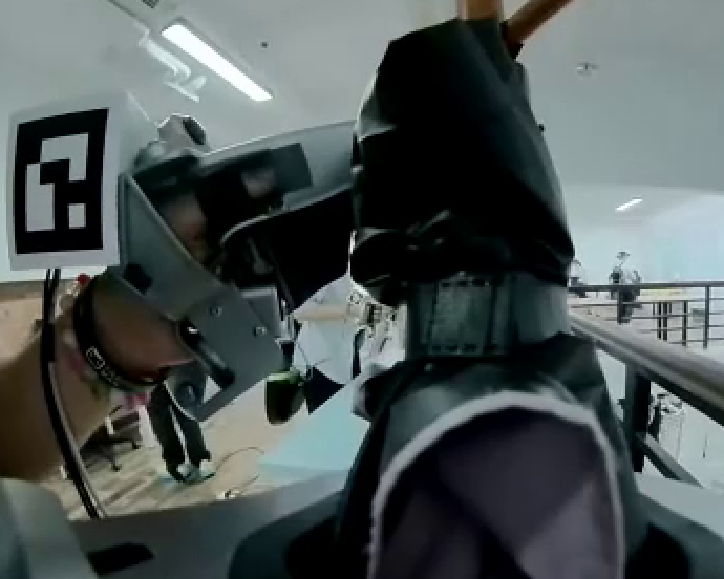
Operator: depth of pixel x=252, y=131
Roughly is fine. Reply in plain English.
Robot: I'd estimate 13 feet.
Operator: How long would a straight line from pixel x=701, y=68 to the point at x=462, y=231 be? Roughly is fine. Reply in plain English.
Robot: They're about 13 feet apart.
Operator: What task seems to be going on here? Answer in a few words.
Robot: Handling a black fabric item
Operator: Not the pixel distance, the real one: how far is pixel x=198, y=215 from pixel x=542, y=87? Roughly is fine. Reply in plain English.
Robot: 12 feet or so.
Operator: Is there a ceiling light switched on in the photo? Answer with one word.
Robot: Yes
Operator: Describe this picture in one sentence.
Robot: A wrist-level view in a large bright indoor space shows a bulky black fabric item close to the camera, a hand-held metal device with a square black-and-white marker on the left, and a railing on the right.
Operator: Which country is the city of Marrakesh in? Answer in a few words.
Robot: Morocco
